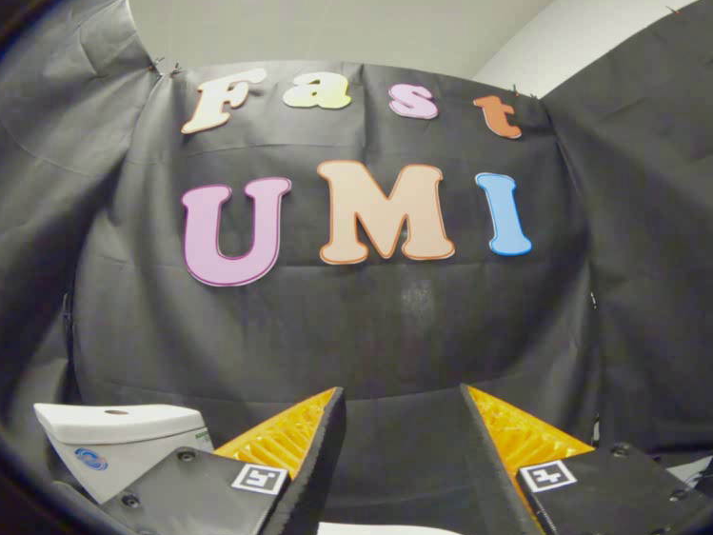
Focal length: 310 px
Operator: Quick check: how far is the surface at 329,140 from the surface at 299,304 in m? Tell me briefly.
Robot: approx 0.502 meters
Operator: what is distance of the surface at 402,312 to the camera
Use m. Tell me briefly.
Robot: I'd say 0.690 meters.
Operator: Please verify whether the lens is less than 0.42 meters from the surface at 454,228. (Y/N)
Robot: N.
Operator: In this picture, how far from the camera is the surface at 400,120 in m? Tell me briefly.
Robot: It's about 0.856 meters away.
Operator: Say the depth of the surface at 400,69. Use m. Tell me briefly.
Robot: About 0.927 meters.
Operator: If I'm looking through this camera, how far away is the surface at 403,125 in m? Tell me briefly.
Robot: 0.851 meters.
